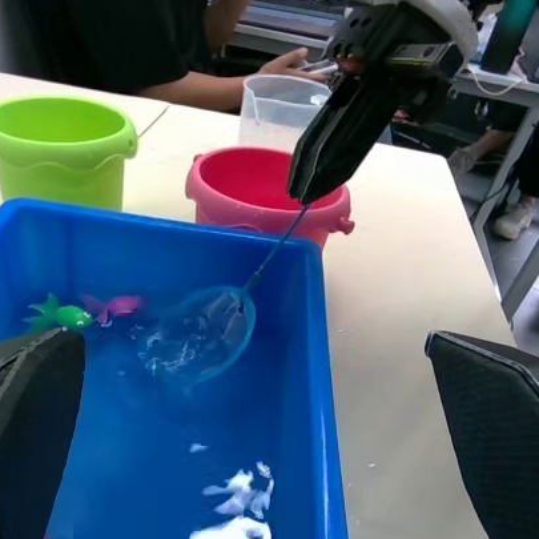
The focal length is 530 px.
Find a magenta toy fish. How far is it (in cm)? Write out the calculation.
Position in the image: (120, 305)
Endpoints: (86, 309), (137, 311)
Apparent span = sqrt((137 - 86)^2 + (311 - 309)^2) = 51 px
Actual span ≈ 3.3 cm
Distance from the camera = focal length * actual span / apparent span = 530 * 3.3 / 51 = 34.3 cm
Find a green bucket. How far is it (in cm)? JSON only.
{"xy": [61, 148], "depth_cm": 34.8}
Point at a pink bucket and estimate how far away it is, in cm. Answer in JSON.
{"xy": [236, 184], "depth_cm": 37.8}
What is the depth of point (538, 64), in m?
1.042
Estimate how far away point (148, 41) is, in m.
0.907
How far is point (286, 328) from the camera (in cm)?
30.9
